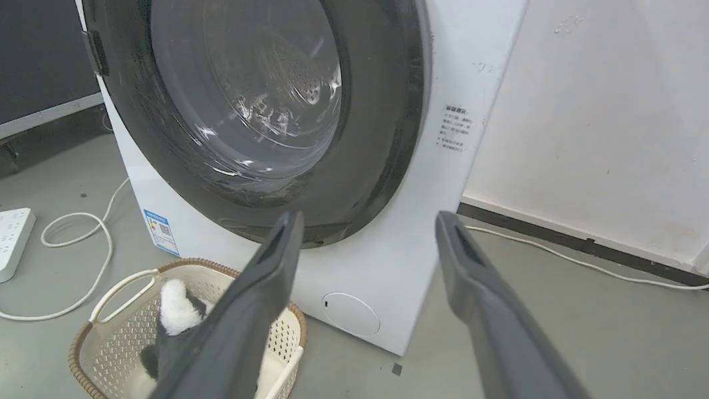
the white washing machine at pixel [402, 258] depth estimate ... 46 cm
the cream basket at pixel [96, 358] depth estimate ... 46 cm
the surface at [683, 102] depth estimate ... 64 cm
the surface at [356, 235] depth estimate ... 47 cm
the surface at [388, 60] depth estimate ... 30 cm
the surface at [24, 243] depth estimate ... 75 cm
